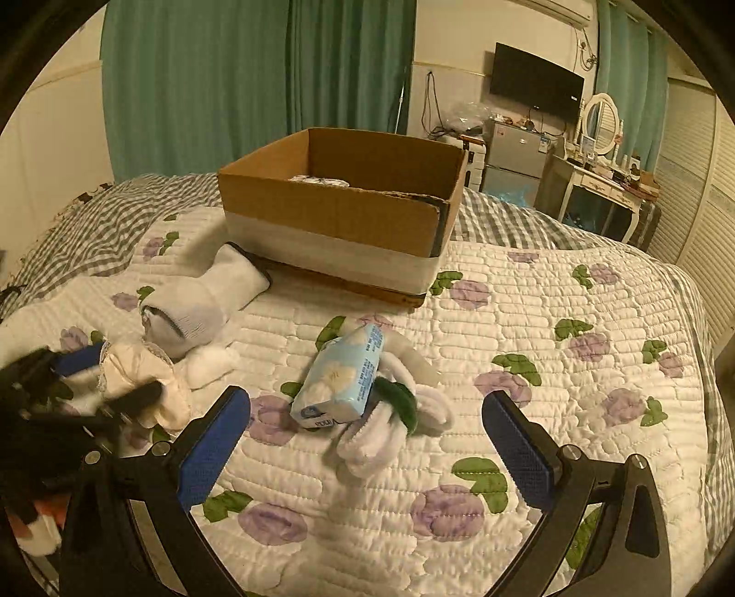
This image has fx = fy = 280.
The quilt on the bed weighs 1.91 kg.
Operator: Which of the point at (361, 311) and the point at (294, 79) is at the greater distance from the camera?
Robot: The point at (294, 79).
Operator: Which is the more faraway one, the point at (189, 280) or the point at (558, 263)?
Robot: The point at (558, 263).
Operator: Who's closer to the camera, the point @ (201, 301) or the point at (301, 498)?
Robot: The point at (301, 498).
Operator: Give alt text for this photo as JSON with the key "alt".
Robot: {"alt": "A gripper reaching over a bed with a floral quilt, an open box, a small blue packet and soft white items"}
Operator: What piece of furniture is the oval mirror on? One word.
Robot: Table
Operator: Checking: how far is the cardboard box @ (340, 206) from my camera right now in cm?
Robot: Approx. 20.0 cm.
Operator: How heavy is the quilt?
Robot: 1.91 kg
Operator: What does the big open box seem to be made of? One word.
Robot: Cardboard
